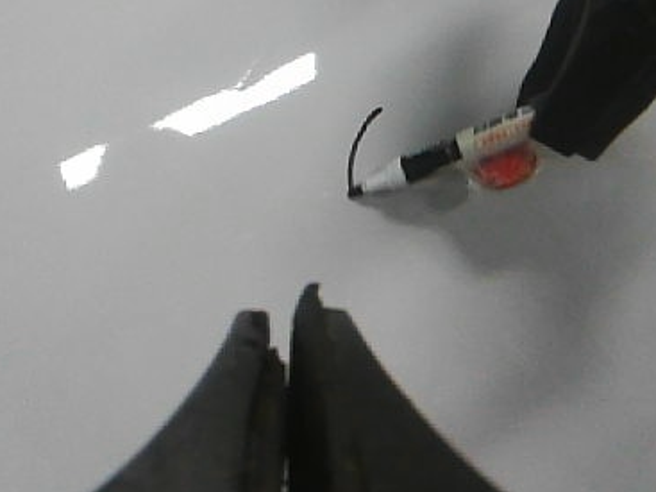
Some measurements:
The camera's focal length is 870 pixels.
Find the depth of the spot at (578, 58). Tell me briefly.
Approximately 34.8 cm.

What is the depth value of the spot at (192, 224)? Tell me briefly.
Close to 39.7 cm.

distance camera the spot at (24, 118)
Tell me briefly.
About 37.3 cm from the camera.

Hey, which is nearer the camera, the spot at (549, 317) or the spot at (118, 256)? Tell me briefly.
The spot at (118, 256), it seems.

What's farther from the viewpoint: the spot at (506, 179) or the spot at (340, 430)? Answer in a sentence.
The spot at (506, 179) lies farther out.

